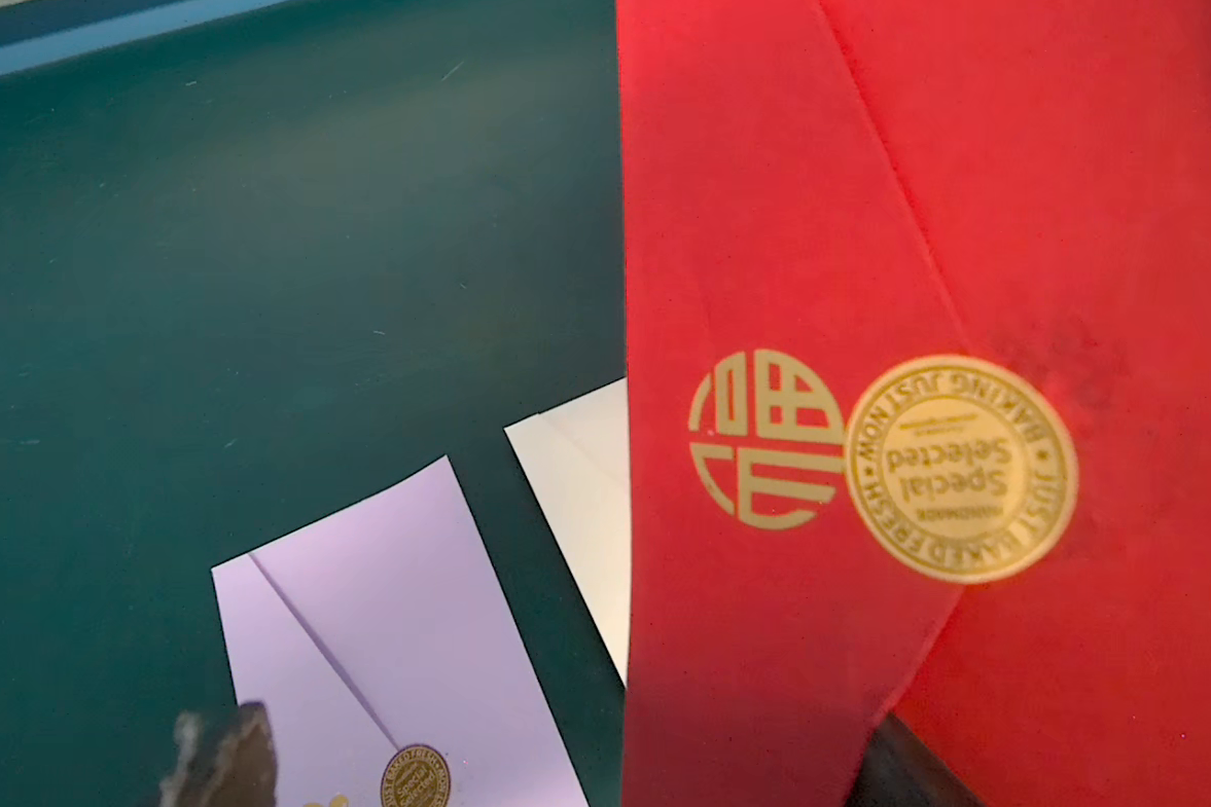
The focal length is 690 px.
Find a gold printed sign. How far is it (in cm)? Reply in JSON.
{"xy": [762, 403], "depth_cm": 9.9}
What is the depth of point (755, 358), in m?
0.099
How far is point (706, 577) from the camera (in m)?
0.108
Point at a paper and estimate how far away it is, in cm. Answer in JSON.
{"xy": [570, 446], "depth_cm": 31.4}
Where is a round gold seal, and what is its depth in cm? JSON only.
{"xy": [961, 450], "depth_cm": 8.5}
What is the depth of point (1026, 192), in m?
0.083
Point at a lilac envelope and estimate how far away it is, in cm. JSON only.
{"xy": [371, 638], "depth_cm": 27.6}
